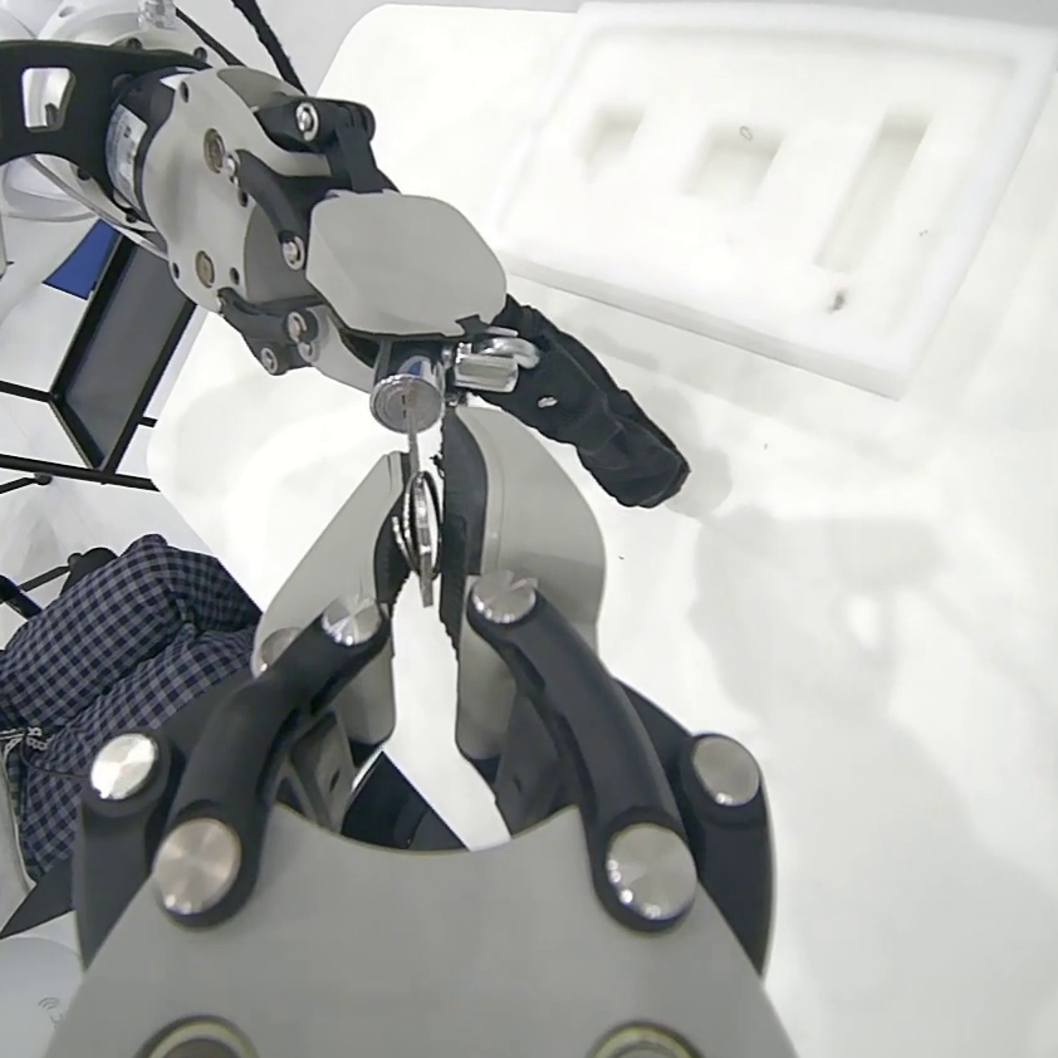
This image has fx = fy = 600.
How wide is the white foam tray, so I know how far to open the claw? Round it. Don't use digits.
twenty-two centimetres
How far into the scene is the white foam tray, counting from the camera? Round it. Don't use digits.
thirty-six centimetres
